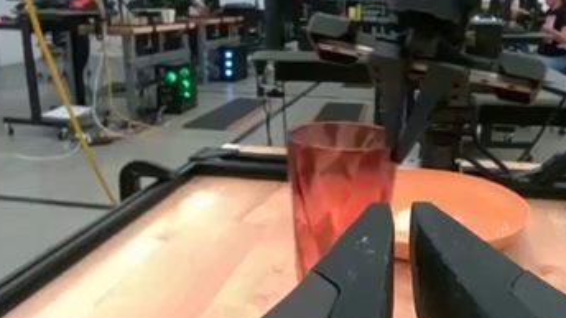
What's the range from the camera to pixel 196,55?
That's 241.7 inches.

What's the z-distance of pixel 173,295 from the camera?
Roughly 19.6 inches.

Checking: how far is pixel 471,78 from my camera right now?
It's roughly 15.0 inches from the lens.

